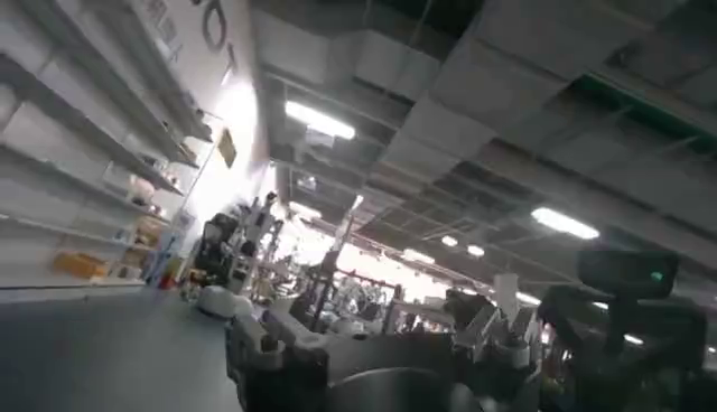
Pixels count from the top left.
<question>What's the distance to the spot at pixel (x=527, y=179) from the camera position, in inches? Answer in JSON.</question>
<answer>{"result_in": 165.2}</answer>
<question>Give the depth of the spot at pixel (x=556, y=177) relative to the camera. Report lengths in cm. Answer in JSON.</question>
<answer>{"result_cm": 422.8}</answer>
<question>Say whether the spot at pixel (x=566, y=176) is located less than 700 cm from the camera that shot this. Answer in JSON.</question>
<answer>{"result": true}</answer>
